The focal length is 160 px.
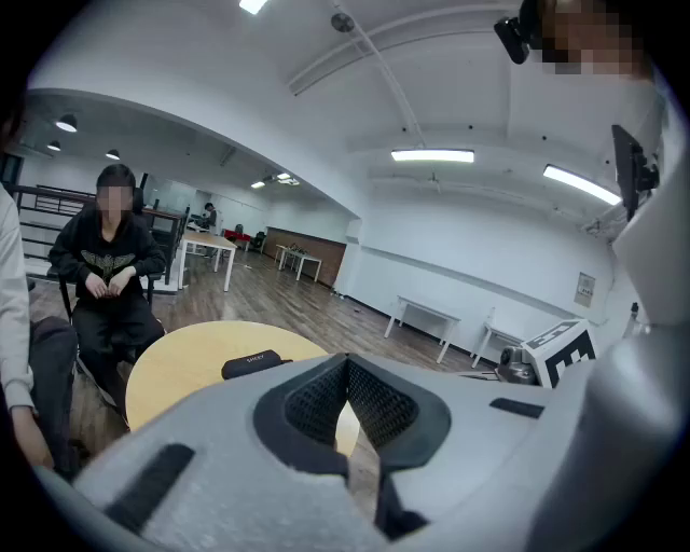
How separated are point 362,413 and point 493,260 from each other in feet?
12.128

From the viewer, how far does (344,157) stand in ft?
10.249

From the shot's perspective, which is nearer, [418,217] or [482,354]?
[482,354]

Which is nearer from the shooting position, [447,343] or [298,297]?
[447,343]

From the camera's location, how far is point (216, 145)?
3.338 metres

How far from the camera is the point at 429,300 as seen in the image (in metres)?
3.171

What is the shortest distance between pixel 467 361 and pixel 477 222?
106.12 inches

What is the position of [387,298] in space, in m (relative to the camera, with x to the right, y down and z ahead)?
(0.977, 0.558, 3.715)

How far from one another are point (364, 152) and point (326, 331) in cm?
348.3

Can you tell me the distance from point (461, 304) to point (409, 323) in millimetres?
1178

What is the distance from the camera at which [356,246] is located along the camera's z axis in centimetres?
421.9

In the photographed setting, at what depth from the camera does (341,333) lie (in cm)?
231.6

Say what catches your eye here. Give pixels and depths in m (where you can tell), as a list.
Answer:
- table (174, 377)
- case (251, 364): 0.336 m

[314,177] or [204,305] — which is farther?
[314,177]

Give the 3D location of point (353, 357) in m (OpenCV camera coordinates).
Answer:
(0.005, 0.054, 0.099)

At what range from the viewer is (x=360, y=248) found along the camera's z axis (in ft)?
13.899

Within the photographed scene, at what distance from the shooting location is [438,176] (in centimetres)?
285.4

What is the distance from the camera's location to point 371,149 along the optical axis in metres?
2.771
